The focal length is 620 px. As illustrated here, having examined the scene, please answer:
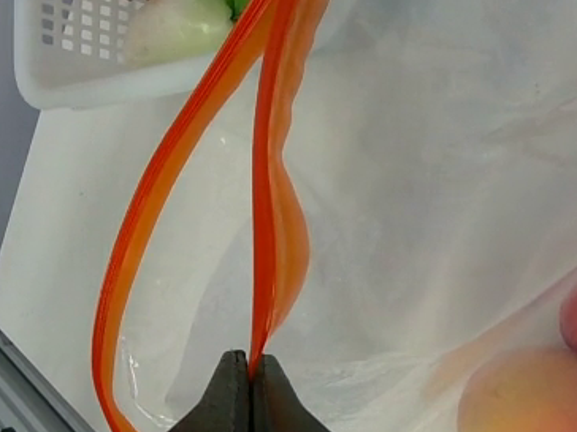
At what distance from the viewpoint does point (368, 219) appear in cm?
38.1

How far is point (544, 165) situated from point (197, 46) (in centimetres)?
20.5

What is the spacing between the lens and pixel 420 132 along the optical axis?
369mm

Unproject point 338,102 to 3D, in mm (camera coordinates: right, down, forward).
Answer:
(31, -71, 402)

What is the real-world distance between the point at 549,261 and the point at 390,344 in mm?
99

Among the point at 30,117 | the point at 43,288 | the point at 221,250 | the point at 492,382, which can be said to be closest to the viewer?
the point at 492,382

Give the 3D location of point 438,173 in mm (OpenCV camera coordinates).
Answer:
(84, -23, 360)

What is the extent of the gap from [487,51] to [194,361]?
11.13 inches

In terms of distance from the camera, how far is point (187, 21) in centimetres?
37.4

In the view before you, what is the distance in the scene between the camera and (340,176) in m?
0.396

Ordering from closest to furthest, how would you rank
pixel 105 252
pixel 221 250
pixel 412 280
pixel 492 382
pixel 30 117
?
pixel 492 382, pixel 412 280, pixel 221 250, pixel 105 252, pixel 30 117

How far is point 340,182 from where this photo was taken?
1.298 ft

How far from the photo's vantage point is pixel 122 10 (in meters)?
0.471

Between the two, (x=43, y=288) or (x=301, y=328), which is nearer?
(x=301, y=328)

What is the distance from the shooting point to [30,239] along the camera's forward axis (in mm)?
581

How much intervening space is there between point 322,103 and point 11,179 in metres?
0.392

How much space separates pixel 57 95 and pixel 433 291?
262 millimetres

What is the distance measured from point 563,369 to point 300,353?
0.536 feet

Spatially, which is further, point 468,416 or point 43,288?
point 43,288

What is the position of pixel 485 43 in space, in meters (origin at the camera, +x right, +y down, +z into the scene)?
(0.106, -0.093, 0.352)

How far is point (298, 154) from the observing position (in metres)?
0.416

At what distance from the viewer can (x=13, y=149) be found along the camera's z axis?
631 millimetres
